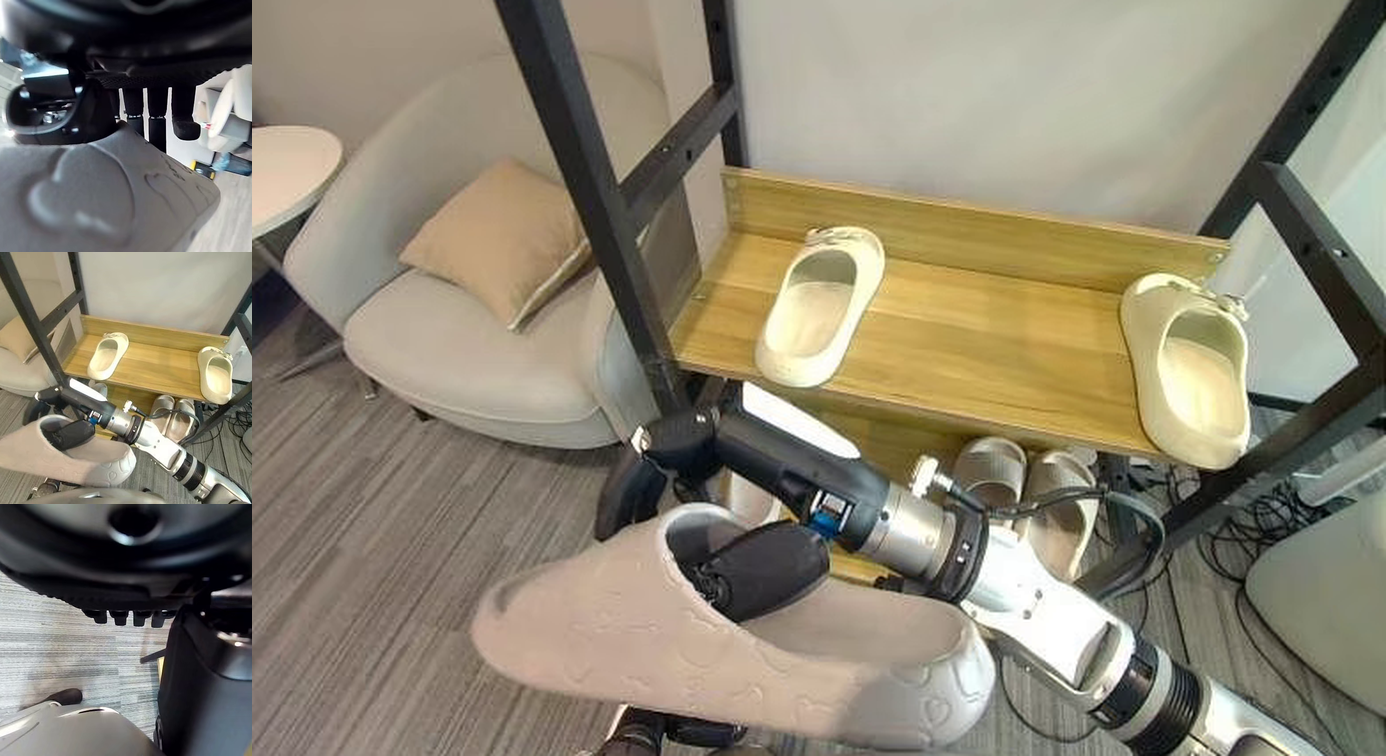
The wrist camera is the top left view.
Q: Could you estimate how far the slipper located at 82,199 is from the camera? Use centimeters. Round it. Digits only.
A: 5
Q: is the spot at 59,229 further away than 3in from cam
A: No.
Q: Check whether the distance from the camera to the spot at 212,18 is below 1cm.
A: No.
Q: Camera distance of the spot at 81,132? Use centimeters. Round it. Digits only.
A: 6
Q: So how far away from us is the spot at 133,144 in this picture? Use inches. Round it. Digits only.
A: 3
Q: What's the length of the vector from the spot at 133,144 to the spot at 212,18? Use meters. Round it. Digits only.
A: 0.06
